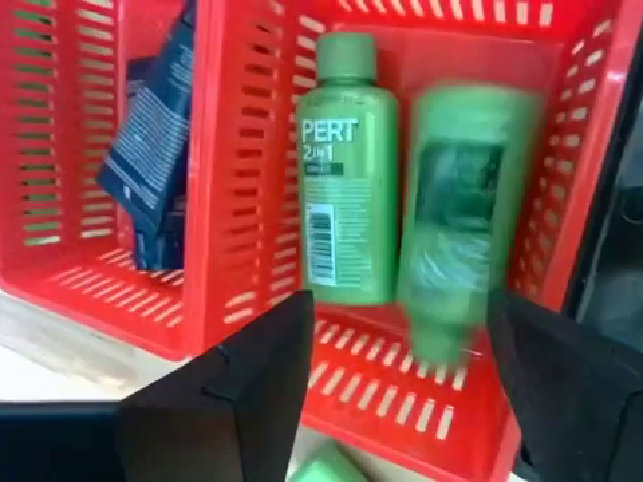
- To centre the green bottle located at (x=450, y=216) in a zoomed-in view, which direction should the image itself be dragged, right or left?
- Left.
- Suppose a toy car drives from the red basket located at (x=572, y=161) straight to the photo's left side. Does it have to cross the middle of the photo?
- Yes.
